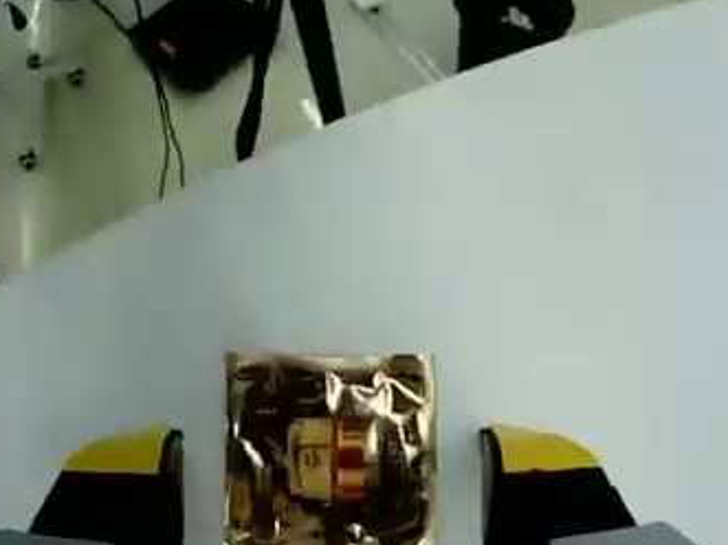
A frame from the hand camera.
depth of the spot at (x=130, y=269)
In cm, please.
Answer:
Its depth is about 15.8 centimeters.
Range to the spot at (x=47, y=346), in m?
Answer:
Somewhere near 0.148 meters.
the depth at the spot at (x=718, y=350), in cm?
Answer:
Around 13.1 centimeters.
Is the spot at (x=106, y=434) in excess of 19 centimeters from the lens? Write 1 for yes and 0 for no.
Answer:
0
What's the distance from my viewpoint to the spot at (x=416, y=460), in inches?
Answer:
Maybe 5.1 inches.
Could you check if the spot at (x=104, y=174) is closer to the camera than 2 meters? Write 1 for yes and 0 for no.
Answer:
1
